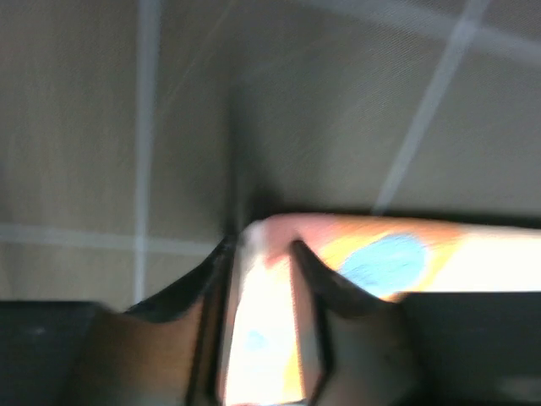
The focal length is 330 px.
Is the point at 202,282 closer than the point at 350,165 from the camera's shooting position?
Yes

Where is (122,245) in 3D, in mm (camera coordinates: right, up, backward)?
(-66, -18, -146)

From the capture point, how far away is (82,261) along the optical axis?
147 mm

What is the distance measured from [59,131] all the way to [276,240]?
9.2 centimetres

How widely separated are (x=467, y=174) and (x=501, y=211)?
0.036 metres

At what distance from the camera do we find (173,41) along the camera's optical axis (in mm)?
105

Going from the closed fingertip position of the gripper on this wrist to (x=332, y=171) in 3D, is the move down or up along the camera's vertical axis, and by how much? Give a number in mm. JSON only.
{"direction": "up", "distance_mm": 32}

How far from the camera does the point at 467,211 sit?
0.163 metres

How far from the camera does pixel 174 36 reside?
4.12 inches

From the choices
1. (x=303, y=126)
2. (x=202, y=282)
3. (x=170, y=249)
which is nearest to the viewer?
(x=202, y=282)

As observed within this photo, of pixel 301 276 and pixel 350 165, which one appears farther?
pixel 350 165

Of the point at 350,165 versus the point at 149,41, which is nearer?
the point at 149,41

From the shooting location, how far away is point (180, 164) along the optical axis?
0.129m

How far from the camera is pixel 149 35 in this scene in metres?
0.103

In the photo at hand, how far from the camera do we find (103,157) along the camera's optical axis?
123 millimetres

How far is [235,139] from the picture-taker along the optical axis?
12.6cm

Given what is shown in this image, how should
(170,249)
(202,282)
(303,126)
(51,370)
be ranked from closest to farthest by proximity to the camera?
1. (51,370)
2. (202,282)
3. (303,126)
4. (170,249)

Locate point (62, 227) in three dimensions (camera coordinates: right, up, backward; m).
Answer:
(-0.087, -0.009, -0.136)

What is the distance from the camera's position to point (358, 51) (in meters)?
0.115

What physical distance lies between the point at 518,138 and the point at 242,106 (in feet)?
0.399

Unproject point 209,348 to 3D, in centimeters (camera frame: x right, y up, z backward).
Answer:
(-1.3, -3.0, -6.9)

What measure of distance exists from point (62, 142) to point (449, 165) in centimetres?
15.7

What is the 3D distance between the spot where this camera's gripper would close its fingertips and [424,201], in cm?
7.9

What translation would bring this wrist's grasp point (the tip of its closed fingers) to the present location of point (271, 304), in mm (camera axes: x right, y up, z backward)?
(4, -30, -12)

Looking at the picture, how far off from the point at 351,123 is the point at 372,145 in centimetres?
1.4

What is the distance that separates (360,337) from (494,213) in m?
0.157

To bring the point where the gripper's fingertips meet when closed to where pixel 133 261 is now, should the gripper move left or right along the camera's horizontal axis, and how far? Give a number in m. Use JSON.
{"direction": "left", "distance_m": 0.060}
